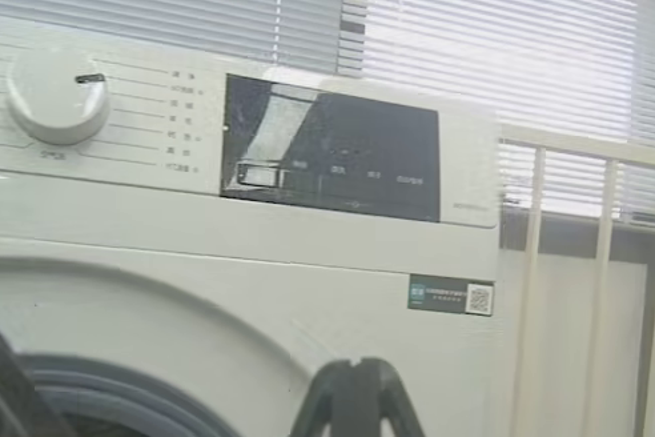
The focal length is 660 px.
Of two statements, 'the dial is left of the centre' and 'the dial is right of the centre', which is false, the first or the second?
(A) the first
(B) the second

B

Is the strip of image to the left of the dial narrower than the strip to its right?
(A) no
(B) yes

B

